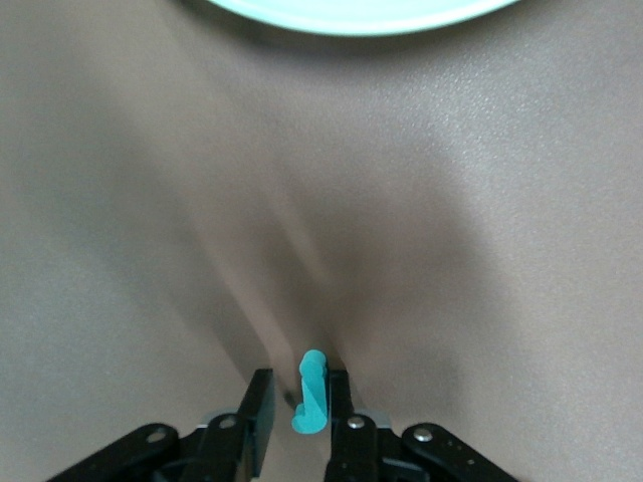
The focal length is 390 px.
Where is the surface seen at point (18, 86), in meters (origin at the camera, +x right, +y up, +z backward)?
(-0.116, 0.060, -0.146)

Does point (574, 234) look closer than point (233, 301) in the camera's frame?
Yes

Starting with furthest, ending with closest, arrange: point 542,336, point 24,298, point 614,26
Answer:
point 24,298
point 542,336
point 614,26

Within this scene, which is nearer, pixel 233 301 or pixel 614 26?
pixel 614 26

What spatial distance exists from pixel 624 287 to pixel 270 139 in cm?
13.1

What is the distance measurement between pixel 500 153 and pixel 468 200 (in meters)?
0.018

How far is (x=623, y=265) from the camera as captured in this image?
0.129m

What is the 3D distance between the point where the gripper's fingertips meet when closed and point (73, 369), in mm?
102

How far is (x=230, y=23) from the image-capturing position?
0.426ft

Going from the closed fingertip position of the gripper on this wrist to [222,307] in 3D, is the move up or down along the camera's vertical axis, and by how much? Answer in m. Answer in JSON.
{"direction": "up", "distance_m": 0.038}

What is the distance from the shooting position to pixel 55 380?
17.5 cm

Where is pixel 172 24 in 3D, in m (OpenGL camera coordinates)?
(-0.052, 0.076, -0.133)

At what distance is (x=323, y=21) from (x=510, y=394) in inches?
5.55

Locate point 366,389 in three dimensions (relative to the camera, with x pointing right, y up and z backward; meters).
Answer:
(0.016, -0.057, -0.153)

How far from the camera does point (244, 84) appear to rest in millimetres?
134

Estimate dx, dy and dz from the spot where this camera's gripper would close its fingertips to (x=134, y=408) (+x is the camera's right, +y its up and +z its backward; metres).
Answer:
(-0.074, -0.010, -0.007)

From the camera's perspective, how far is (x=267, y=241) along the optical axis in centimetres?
14.6

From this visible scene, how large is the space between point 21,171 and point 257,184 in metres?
0.098

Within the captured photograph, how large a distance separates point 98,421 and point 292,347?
10.1 centimetres

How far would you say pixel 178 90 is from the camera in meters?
0.138

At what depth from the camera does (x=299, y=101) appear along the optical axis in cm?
13.2

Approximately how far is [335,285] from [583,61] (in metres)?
0.107

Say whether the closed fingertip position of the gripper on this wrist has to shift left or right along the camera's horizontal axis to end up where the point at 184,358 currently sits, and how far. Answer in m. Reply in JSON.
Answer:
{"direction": "left", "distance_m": 0.048}

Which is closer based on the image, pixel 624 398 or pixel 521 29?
pixel 521 29

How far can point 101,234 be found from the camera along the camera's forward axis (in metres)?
0.155

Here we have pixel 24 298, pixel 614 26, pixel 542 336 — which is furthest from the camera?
pixel 24 298

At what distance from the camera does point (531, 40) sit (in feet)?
0.387
